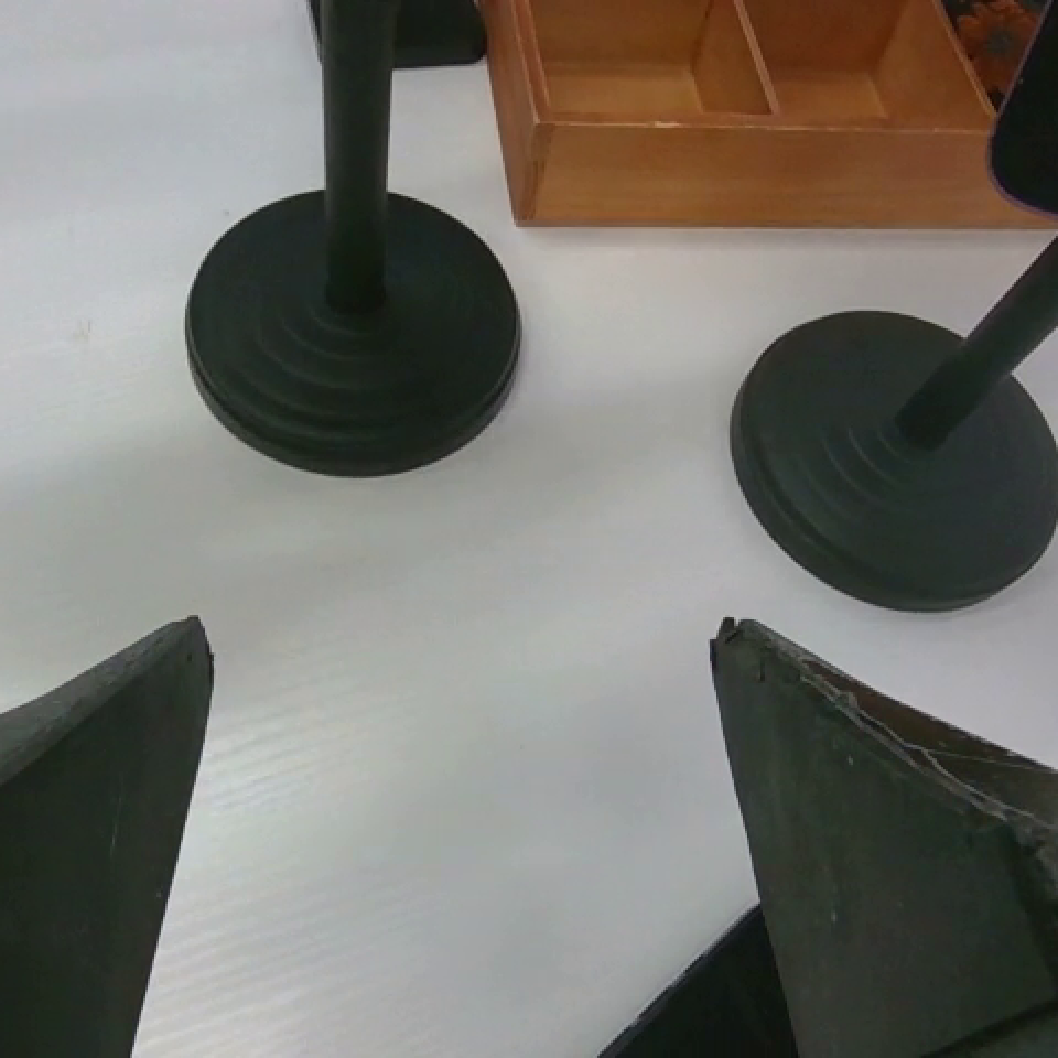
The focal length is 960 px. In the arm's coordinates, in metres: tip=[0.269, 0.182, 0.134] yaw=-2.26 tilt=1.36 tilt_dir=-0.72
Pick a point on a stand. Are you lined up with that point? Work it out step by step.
Stand: pixel (893, 450)
Going straight down, the gripper lands at: (405, 801)
Gap right in the picture ≈ 0.153 m
Gap up in the picture ≈ 0.111 m
Picture right, in the arm's axes = (cos(yaw), sin(yaw)) = (cos(-2.26), sin(-2.26)) = (-0.636, -0.772)
Picture up, in the arm's axes = (-sin(yaw), cos(yaw)) = (0.772, -0.636)
Move = gap right × picture right + gap up × picture up = 0.153 × (-0.636, -0.772) + 0.111 × (0.772, -0.636) = (-0.012, -0.189) m
New position = tip + move = (0.269, 0.182) + (-0.012, -0.189) = (0.257, -0.007) m
Length of the move = √((-0.012)² + (-0.189)²) = 0.189 m
Lined up (within 0.02 m)? 0.189 ≥ 0.02, so no
